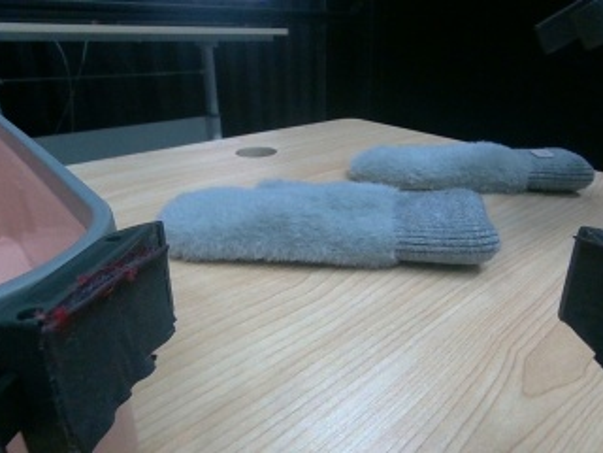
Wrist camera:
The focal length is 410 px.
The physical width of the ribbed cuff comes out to 5.9 cm.
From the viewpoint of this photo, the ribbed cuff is 24.4 cm away.
